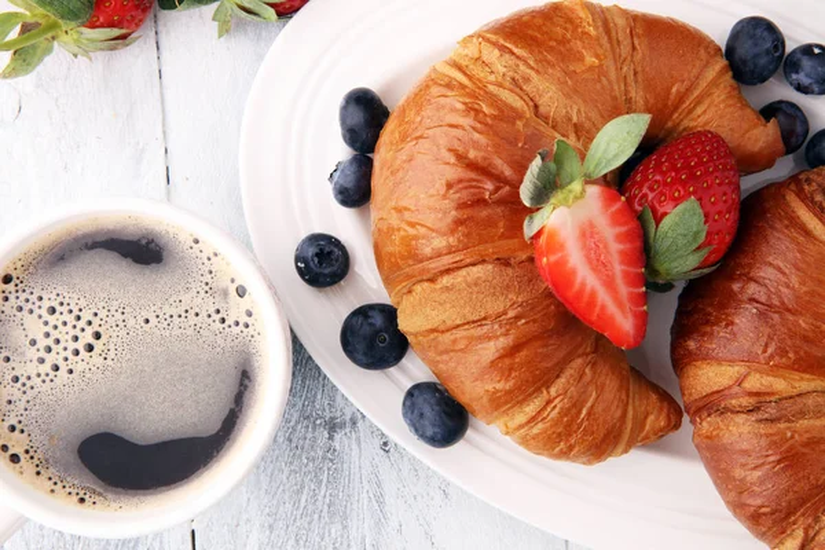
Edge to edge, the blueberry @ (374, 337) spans 1.7 cm.
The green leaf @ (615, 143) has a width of 0.9 cm.
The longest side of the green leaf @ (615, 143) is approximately 2.0 cm.
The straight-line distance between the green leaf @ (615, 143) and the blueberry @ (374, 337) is 8.6 cm.
